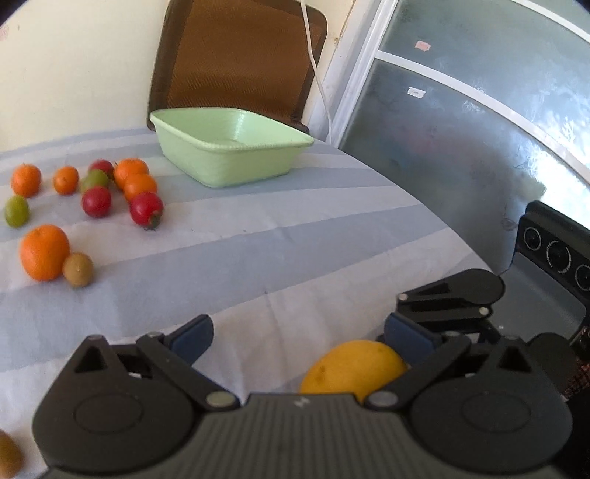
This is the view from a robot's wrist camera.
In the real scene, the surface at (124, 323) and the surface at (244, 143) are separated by 340 mm, point to point.
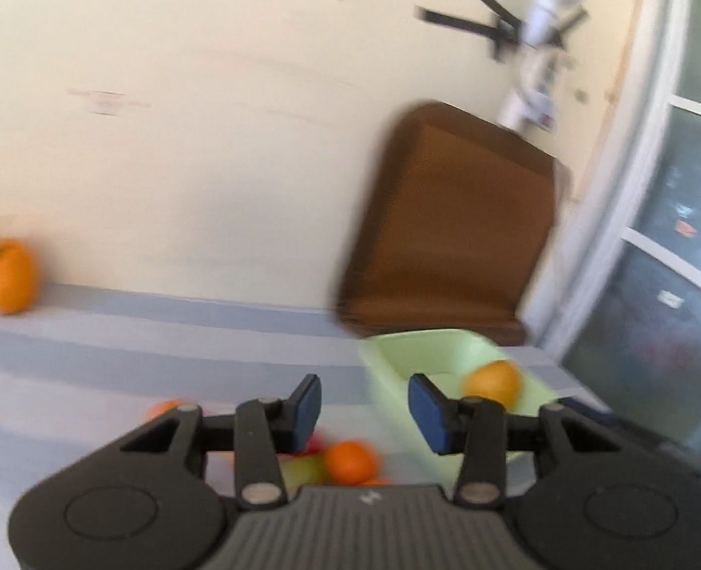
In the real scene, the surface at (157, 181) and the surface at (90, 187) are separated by 85 mm, point to point.
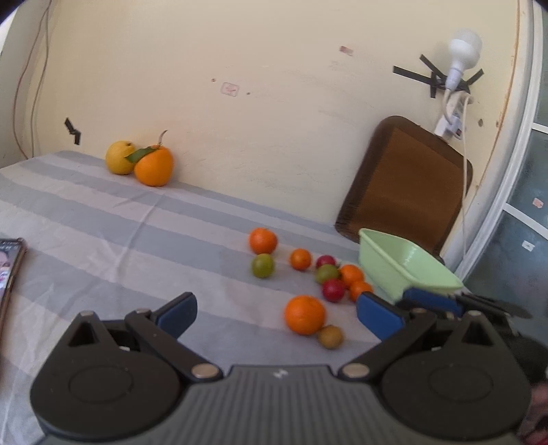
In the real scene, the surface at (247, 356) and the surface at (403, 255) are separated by 413 mm, point to point.
